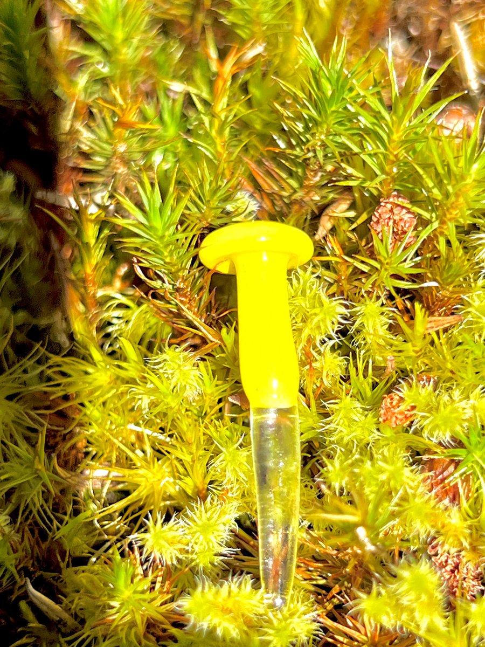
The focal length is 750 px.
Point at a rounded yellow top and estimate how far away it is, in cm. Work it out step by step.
Position in the image: (254, 242)
Edge pixels: (200, 249), (311, 240)
Apparent span = √((311 - 200)² + (249 - 240)²) = 111 px
True span ≈ 1.4 cm
Distance = focal length × true span / apparent span = 750 × 1.4 / 111 = 9.5 cm
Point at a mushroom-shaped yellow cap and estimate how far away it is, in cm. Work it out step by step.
Position in the image: (262, 303)
Edge pixels: (252, 222), (274, 407)
Apparent span = √((274 - 252)² + (407 - 222)²) = 186 px
True span ≈ 2.3 cm
Distance = focal length × true span / apparent span = 750 × 2.3 / 186 = 9.3 cm
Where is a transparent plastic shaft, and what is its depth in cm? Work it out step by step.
Position in the image: (276, 495)
Edge pixels: (276, 410), (278, 606)
Apparent span = √((278 - 276)² + (606 - 410)²) = 196 px
True span ≈ 2.4 cm
Distance = focal length × true span / apparent span = 750 × 2.4 / 196 = 9.2 cm
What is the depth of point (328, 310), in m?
0.097
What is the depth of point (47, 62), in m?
0.100
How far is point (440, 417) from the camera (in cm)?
9.2
